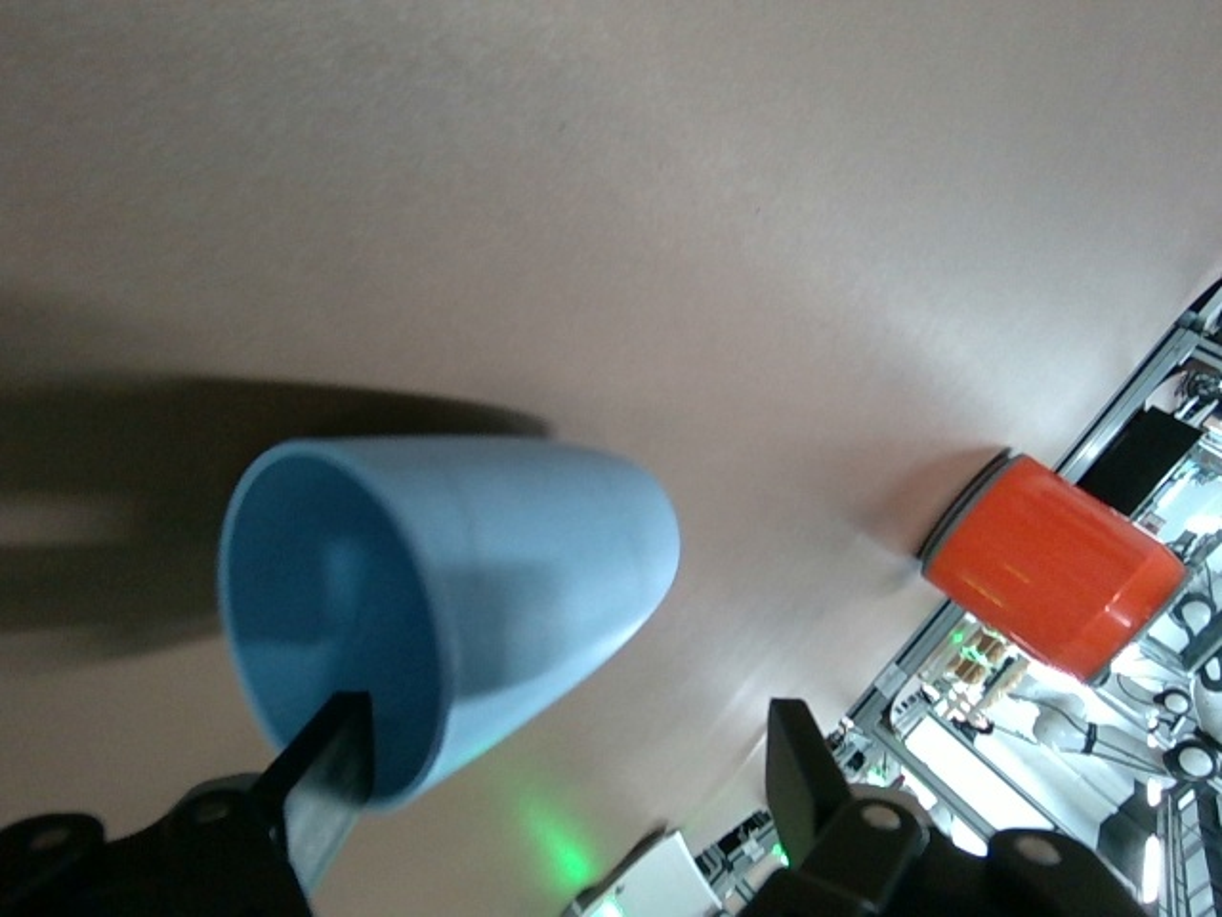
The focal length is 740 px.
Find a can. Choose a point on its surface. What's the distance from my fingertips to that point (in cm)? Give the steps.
Where the fingertips would meet: at (570, 746), depth ≈ 16.4 cm
Can: at (1051, 564), depth ≈ 72.2 cm
Forward = object depth - fingertip depth = 72.2 - 16.4 = 55.8 cm
Right of the fingertips ≈ 43.7 cm
Down from the fingertips ≈ 3.4 cm
Straight-line distance = √(forward² + right² + down²) = √(55.8² + 43.7² + 3.4²) = 71.0 cm
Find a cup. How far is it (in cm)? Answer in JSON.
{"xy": [449, 602], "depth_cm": 13.8}
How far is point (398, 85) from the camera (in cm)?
13.6
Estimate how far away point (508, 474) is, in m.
0.170
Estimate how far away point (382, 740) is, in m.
0.168
